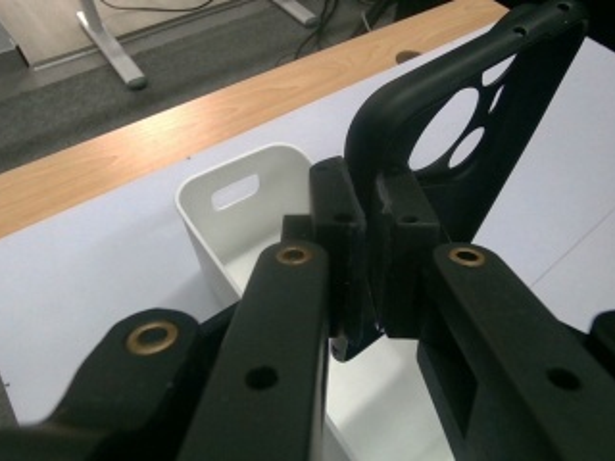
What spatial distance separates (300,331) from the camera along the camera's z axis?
61 millimetres

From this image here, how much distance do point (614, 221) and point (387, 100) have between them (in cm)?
41.2

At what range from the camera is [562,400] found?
4.8cm

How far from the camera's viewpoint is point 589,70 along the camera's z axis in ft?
1.79

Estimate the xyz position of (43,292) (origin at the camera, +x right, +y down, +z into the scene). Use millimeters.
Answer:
(-205, 49, 332)

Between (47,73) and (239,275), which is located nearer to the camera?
(239,275)

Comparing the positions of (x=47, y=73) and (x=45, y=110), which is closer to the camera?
(x=45, y=110)

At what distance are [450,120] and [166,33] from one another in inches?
63.04

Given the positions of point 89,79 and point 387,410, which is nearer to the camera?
point 387,410

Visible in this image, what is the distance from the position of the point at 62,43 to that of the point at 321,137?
1657mm

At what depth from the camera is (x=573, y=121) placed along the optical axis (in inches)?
19.07

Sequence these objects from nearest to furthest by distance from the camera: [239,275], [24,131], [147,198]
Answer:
[239,275] < [147,198] < [24,131]

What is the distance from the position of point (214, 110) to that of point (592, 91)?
48.4cm

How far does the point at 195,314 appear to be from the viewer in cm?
32.5

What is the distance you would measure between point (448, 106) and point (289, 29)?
4.943 ft

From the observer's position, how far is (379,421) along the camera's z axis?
0.28 metres

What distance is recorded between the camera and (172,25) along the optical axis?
1752 millimetres

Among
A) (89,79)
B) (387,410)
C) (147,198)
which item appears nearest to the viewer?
(387,410)

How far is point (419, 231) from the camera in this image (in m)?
0.08

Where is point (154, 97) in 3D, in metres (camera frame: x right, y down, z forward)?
(-0.537, -0.473, 1.492)

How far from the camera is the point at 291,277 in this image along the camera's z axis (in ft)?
0.24

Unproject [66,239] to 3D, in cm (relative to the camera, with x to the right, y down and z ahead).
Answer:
(-20.4, 0.7, 36.1)
